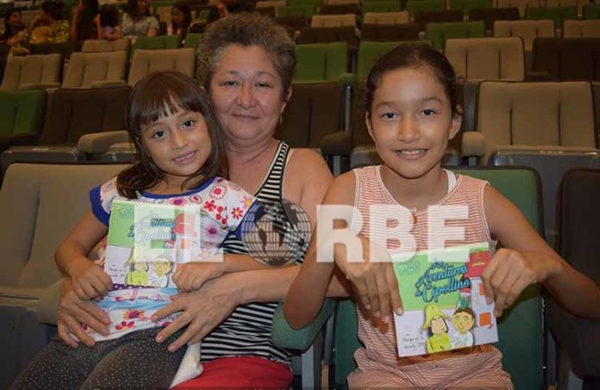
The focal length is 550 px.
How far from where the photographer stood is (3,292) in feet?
4.72

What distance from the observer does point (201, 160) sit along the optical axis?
1429 millimetres

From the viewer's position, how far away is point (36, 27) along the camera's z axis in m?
8.34

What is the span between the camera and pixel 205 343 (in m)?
1.42

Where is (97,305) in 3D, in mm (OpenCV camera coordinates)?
(-492, 269, 1347)

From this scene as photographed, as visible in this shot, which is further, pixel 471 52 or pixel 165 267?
pixel 471 52

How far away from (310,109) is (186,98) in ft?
6.23

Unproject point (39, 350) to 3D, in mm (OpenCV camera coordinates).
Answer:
(-669, 400, 1418)

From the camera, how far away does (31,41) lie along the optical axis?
8.30m

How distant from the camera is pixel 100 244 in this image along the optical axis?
1557mm

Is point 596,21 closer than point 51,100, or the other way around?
point 51,100

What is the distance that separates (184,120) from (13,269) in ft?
2.74

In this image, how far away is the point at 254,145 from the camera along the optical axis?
5.17 ft

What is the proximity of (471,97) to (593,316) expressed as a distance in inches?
90.6

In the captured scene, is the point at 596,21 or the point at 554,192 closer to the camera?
the point at 554,192

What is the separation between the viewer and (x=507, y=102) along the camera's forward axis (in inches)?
122

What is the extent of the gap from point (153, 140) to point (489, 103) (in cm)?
225

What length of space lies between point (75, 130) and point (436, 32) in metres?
4.09

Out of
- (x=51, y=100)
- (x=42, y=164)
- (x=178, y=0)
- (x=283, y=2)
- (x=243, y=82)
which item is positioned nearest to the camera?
(x=243, y=82)

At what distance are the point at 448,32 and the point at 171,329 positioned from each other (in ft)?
18.4

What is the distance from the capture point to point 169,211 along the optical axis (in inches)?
51.3

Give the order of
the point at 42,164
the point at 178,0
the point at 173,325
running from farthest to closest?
the point at 178,0, the point at 42,164, the point at 173,325

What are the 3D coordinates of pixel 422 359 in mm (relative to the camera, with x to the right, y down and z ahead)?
(276, 369, 1240)
